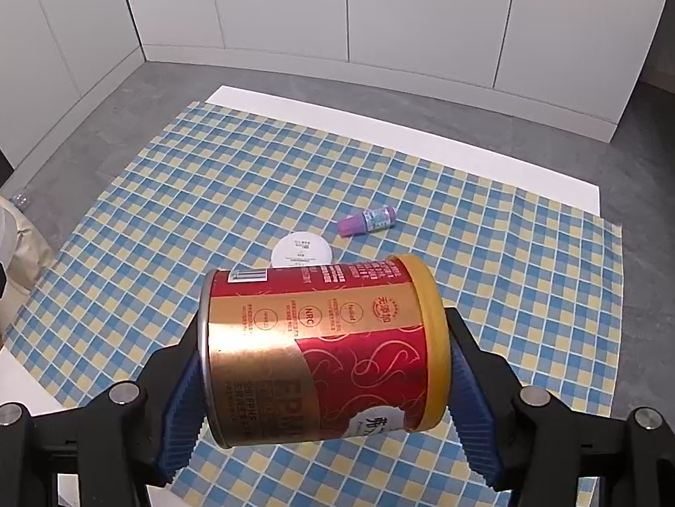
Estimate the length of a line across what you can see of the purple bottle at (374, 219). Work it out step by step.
True size: about 5.9 cm
Opposite edges: (337, 228), (396, 215)
Size in the image = sqrt((396 - 337)^2 + (228 - 215)^2) = 60 px
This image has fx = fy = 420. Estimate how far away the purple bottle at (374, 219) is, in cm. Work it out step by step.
Distance = focal length * true size / size in the image = 420 * 5.9 / 60 = 41.3 cm
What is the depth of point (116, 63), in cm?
144.5
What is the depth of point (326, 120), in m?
0.530
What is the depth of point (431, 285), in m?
0.106
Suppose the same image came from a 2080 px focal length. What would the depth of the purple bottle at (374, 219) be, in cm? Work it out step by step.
Distance = focal length * true size / size in the image = 2080 * 5.9 / 60 = 204.5 cm
